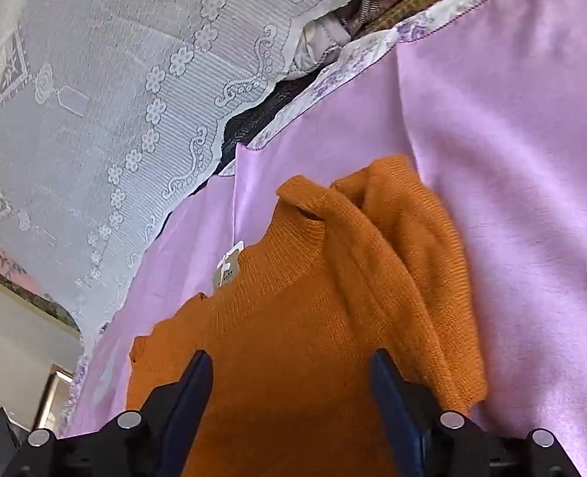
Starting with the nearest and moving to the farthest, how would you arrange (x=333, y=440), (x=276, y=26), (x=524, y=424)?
(x=524, y=424), (x=333, y=440), (x=276, y=26)

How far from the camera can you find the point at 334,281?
0.159 m

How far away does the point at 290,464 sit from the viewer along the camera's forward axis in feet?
0.378

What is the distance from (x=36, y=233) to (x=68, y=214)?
0.190 metres

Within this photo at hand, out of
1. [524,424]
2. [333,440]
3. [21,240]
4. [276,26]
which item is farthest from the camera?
[21,240]

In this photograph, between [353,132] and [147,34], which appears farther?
[147,34]

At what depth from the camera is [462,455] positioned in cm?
5.6

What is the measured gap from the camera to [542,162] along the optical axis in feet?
0.373

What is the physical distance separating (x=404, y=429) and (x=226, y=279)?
25.4 cm

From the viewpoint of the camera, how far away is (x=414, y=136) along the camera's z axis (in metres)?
0.183

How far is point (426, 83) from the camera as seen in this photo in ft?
0.635

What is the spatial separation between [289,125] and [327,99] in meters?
0.062

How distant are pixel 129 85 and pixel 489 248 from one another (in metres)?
0.599

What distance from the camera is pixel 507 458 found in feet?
0.185

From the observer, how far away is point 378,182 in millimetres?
149

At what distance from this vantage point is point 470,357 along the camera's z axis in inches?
3.61

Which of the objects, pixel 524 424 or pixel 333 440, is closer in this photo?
pixel 524 424

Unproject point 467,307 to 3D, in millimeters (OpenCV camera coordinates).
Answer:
(61, 23, 102)

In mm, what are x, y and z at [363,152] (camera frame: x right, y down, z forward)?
(51, -64, 235)

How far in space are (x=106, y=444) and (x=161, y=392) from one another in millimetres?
28

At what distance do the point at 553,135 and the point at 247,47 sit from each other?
1.470ft

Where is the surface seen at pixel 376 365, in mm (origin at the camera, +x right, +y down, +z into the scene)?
(28, 43, 103)
